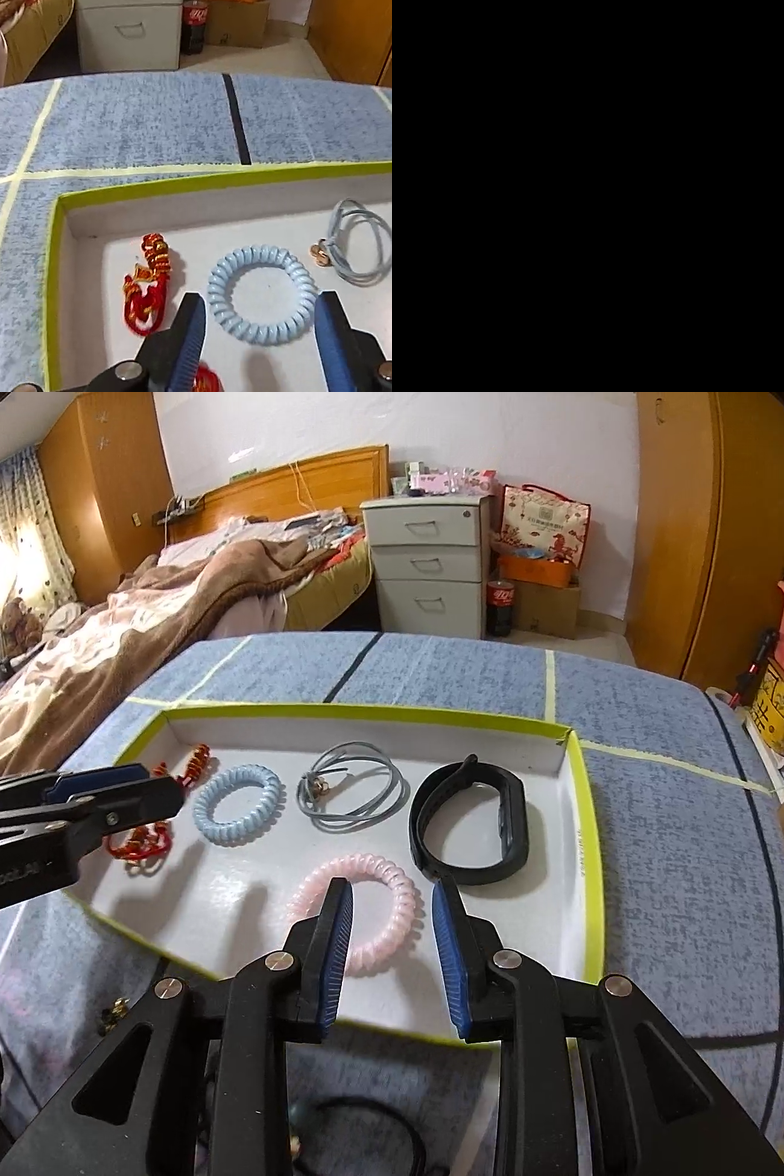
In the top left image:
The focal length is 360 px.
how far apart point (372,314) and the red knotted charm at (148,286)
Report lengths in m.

0.116

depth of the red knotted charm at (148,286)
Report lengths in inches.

6.4

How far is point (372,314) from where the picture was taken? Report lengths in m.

0.163

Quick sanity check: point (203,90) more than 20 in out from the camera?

No

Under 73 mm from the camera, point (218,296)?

No

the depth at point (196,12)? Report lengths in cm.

128.3

